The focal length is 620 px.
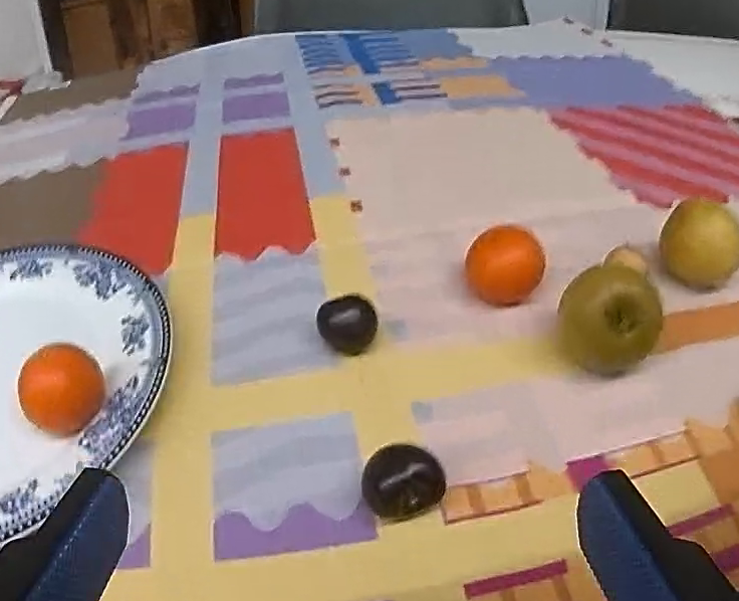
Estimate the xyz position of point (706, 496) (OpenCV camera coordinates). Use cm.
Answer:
(13.8, 8.0, 21.7)

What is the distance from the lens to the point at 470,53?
0.642 meters

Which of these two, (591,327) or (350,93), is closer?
(591,327)

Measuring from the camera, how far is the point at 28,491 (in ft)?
0.697

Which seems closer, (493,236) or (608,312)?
(608,312)

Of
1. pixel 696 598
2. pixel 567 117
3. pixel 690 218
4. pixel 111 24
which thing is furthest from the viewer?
pixel 111 24

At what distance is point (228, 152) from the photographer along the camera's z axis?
1.501ft

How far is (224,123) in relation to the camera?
50.3 centimetres

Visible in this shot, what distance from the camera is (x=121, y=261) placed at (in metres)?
0.327

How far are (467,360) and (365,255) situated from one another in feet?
0.314

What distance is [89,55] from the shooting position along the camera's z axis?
1.240 metres

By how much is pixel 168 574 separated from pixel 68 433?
0.261 feet

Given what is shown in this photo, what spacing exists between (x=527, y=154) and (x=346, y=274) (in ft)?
0.642

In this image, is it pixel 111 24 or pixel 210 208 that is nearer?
pixel 210 208

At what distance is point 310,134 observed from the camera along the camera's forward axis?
0.478m

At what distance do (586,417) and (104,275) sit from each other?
25.9 centimetres

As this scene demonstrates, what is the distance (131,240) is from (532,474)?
0.906 feet

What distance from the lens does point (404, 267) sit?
337mm

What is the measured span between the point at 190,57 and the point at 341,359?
0.531 m

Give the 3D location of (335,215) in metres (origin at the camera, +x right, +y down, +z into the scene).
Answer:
(-0.021, -0.052, 0.380)

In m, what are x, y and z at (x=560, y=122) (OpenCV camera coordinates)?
(0.163, -0.151, 0.493)

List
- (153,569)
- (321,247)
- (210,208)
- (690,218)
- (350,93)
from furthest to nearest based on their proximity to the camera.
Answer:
(350,93) → (210,208) → (321,247) → (690,218) → (153,569)

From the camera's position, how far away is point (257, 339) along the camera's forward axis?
29.6cm
